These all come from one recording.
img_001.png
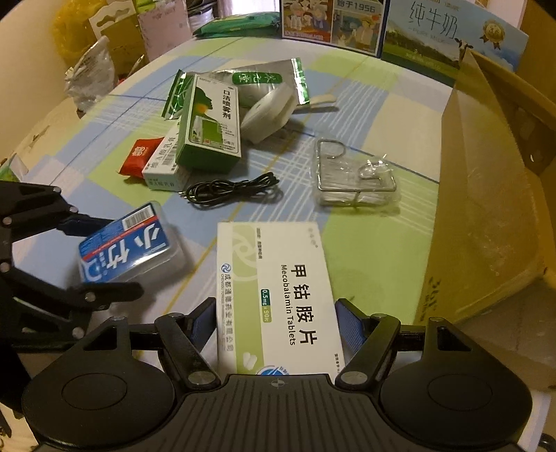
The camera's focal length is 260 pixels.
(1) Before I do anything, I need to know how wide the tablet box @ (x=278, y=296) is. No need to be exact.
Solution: 6 cm
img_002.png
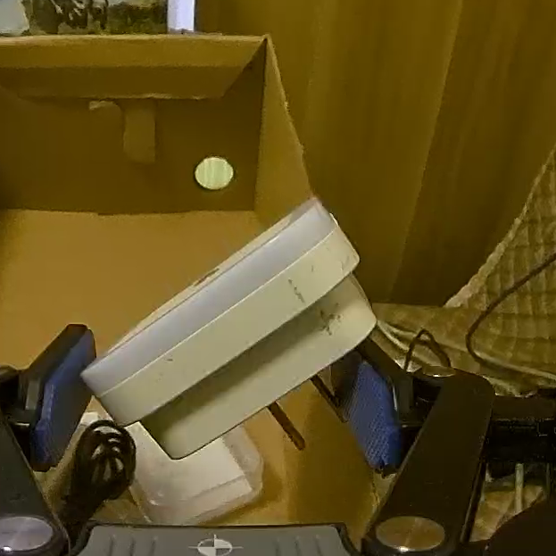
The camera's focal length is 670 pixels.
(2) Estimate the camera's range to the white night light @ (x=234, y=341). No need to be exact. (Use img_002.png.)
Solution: 11 cm
